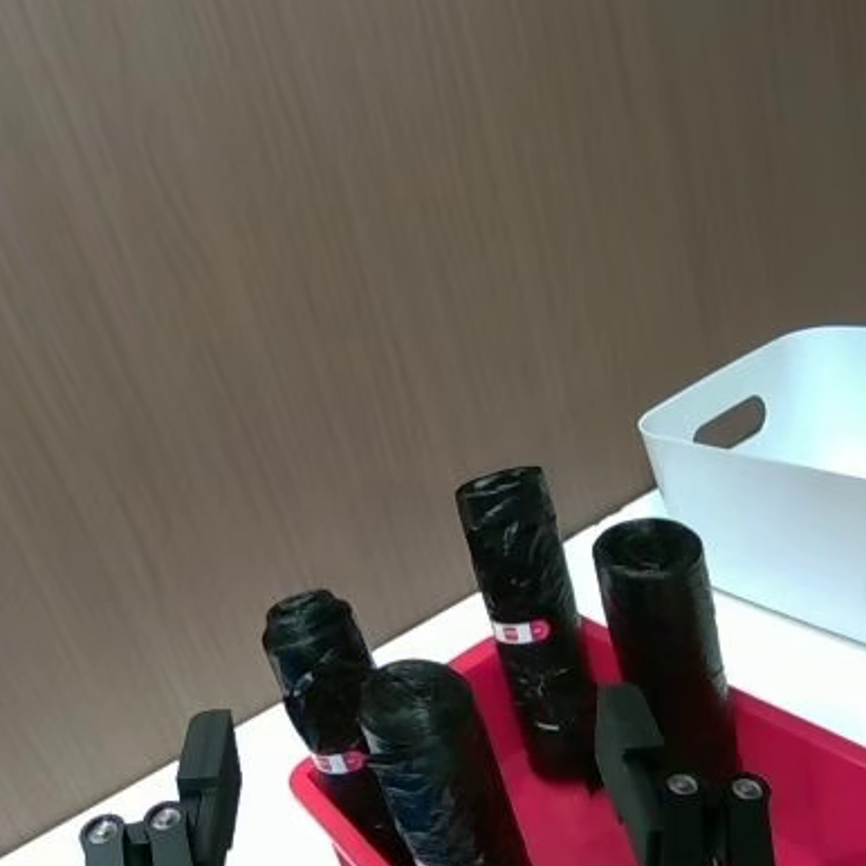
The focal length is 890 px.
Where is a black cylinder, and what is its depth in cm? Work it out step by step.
Location: (434, 763)
Opposite edges: (391, 812), (500, 775)
Size in pixels = sqrt((500 - 391)^2 + (812 - 775)^2) = 115 px
Actual size: about 4.0 cm
Depth = focal length * actual size / size in pixels = 890 * 4.0 / 115 = 31.0 cm
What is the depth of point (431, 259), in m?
0.61
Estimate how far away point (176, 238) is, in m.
0.53
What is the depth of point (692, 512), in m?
0.56
